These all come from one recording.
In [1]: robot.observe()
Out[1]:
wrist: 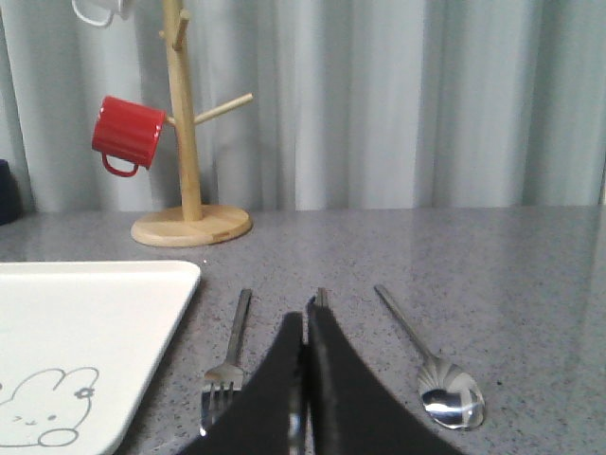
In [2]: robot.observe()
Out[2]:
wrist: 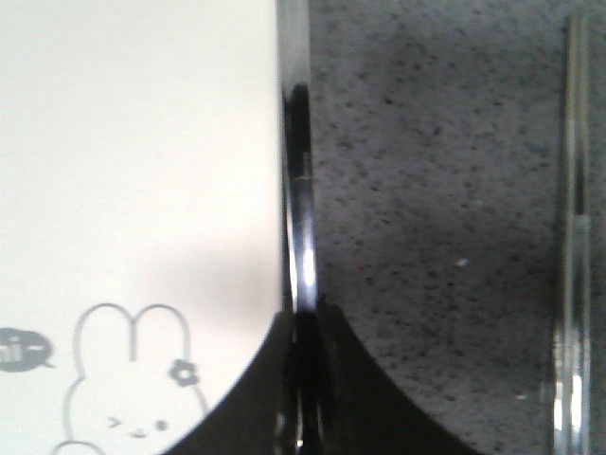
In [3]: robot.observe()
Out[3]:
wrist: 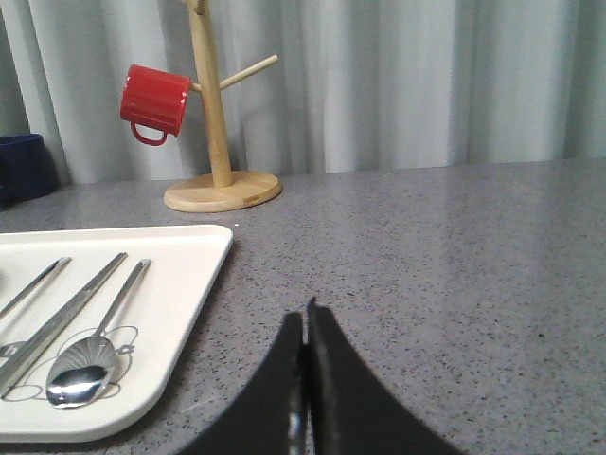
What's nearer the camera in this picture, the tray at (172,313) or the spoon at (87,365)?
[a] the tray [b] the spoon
[b]
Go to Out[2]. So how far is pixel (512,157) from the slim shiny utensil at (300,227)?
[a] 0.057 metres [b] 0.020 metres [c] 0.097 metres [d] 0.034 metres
[c]
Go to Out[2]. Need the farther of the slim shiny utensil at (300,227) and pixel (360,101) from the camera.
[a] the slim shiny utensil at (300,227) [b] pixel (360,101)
[b]
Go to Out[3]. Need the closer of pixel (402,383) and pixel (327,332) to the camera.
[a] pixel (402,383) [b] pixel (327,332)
[b]
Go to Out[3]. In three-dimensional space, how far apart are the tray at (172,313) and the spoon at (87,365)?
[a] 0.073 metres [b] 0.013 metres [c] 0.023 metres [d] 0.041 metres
[a]
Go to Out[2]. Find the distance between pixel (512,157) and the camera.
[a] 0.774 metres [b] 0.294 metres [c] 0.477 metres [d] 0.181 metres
[d]
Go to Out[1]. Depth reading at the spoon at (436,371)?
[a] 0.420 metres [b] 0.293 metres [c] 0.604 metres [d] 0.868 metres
[b]
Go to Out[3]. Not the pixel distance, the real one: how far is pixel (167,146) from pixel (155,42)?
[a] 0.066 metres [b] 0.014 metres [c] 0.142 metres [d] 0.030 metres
[c]
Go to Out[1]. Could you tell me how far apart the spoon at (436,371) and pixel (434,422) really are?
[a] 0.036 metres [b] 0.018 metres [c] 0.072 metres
[a]
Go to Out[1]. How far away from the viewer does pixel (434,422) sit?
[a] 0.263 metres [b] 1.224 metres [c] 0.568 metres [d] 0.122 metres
[a]
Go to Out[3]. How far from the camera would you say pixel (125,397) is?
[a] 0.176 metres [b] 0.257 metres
[b]
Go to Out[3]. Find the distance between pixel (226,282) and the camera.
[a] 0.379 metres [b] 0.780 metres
[a]
